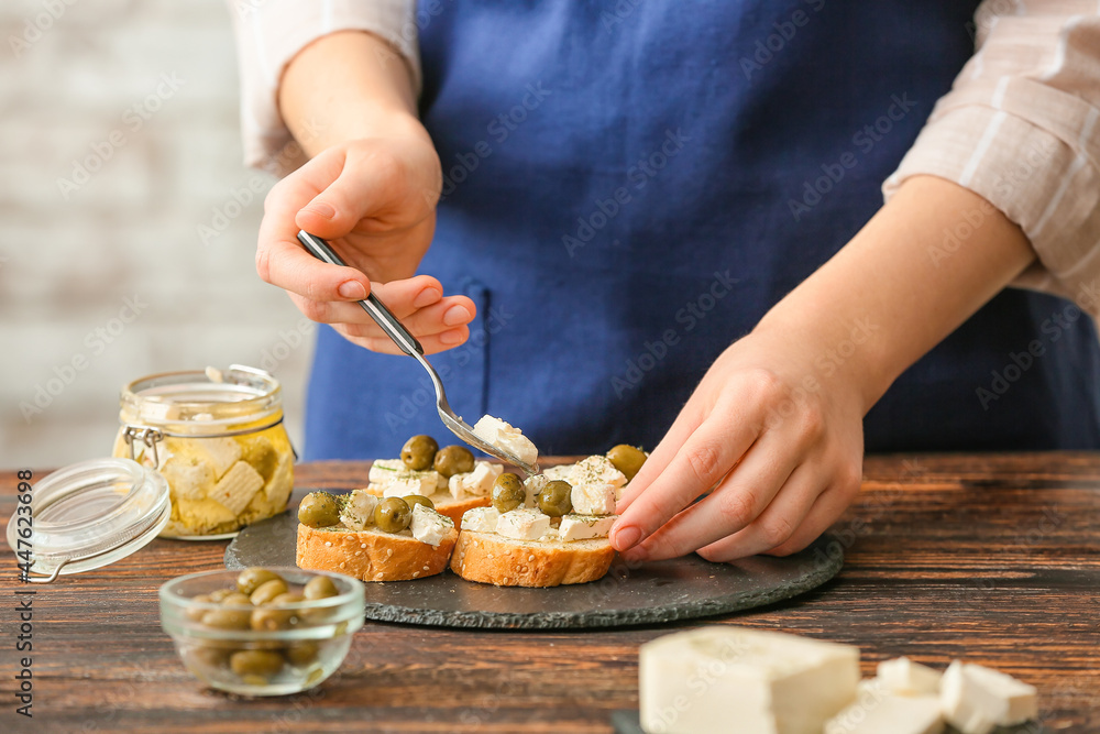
distance from camera to the crumbled white cheese at column 506, row 438 ... 87.2 centimetres
the slice of bread at column 529, row 560 depth ... 79.6 centimetres
the glass jar at column 210, row 446 range from camera ... 88.1 centimetres
the glass jar lid at column 90, row 516 camera depth ... 81.8 centimetres
the crumbled white cheese at column 506, row 438 → the slice of bread at column 529, row 560 length ... 9.7 centimetres
camera range to the bowl of green olives at column 263, row 627 ... 66.1 centimetres
distance camera to the point at column 690, row 341 ... 107.0 centimetres
estimated 3D distance, the glass jar at column 210, row 446 to the bowl of green olives at column 263, row 627 ... 23.9 centimetres
